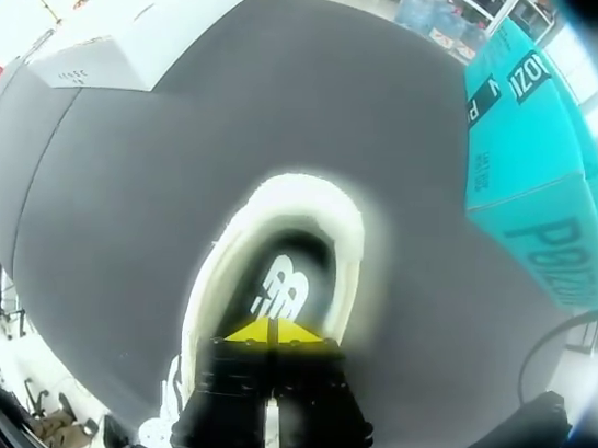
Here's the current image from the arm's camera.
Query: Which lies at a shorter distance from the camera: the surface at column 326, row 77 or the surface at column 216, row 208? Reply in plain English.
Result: The surface at column 216, row 208.
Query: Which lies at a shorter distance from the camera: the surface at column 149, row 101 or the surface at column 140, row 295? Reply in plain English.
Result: The surface at column 140, row 295.
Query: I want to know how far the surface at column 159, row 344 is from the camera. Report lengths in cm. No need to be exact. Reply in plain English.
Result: The depth is 17 centimeters.
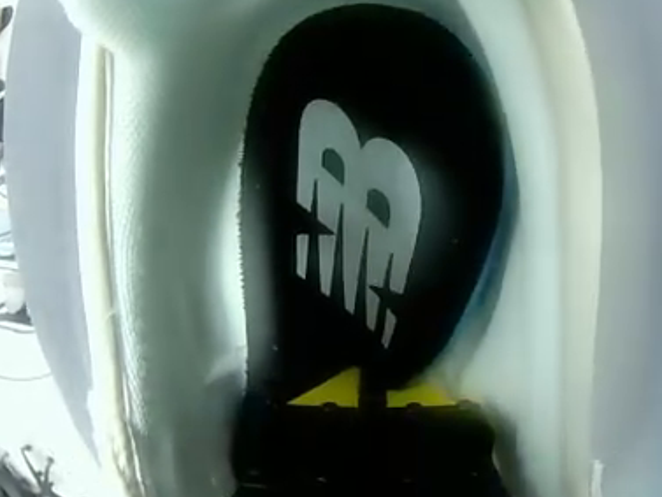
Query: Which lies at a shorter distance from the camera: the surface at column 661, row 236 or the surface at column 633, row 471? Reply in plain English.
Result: The surface at column 661, row 236.
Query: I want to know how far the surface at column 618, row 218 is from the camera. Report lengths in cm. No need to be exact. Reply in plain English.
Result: The depth is 10 centimeters.
